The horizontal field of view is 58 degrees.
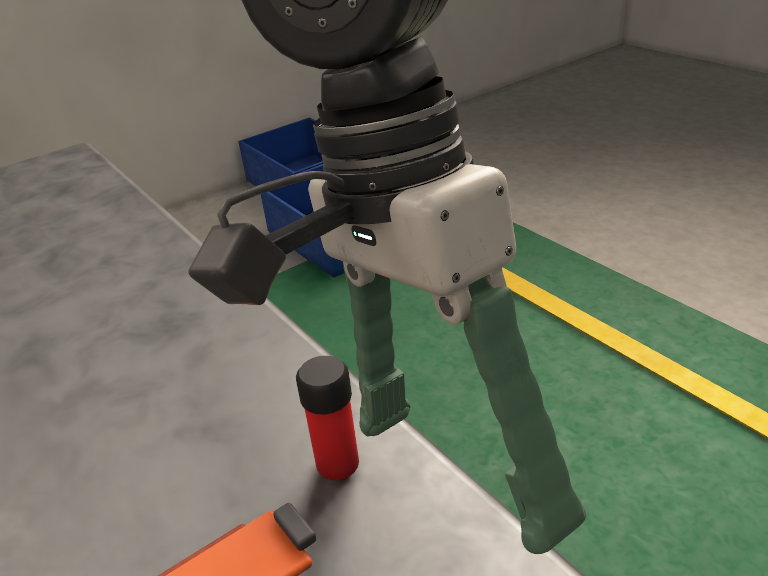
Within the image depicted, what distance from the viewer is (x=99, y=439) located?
0.619 metres

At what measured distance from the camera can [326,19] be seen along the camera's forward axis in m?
0.255

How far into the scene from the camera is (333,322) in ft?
6.829

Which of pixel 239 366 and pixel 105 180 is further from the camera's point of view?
pixel 105 180

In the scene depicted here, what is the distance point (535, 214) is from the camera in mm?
2535

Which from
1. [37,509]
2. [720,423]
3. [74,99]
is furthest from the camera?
[74,99]

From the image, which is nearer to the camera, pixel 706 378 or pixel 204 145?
pixel 706 378

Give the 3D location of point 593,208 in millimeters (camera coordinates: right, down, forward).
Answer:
(767, -291, 2537)

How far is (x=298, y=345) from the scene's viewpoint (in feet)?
2.316

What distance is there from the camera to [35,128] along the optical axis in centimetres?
238.3

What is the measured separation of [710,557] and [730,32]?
3.127 m

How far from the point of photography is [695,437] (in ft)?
5.275

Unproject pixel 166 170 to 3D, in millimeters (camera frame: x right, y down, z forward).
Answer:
(-858, -463, 2734)

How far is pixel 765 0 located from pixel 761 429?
8.836ft

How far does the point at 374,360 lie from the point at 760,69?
3.870 metres

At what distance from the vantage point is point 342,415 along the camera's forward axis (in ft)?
1.723

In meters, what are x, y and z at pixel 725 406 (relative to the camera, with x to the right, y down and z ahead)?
(0.819, 0.284, 1.663)

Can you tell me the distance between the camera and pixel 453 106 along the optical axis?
29.2 cm

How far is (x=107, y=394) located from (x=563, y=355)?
1.427m

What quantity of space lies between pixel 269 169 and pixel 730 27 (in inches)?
100.66

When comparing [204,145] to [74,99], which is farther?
[204,145]

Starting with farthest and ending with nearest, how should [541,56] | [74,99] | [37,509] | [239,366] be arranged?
[541,56]
[74,99]
[239,366]
[37,509]

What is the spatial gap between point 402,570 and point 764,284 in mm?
1961
